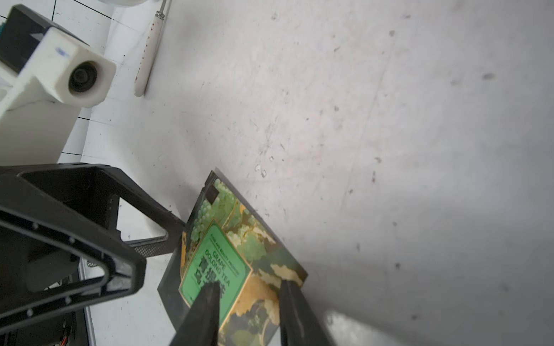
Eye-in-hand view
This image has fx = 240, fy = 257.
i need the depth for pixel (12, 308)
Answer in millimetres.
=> 93 millimetres.
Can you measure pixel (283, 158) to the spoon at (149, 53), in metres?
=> 0.219 metres.
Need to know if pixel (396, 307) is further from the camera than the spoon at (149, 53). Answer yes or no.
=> No.
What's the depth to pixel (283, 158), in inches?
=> 4.3 inches.
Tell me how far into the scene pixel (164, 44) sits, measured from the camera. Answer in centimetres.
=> 22.6 centimetres.
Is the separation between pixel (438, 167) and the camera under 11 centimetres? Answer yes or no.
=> Yes.
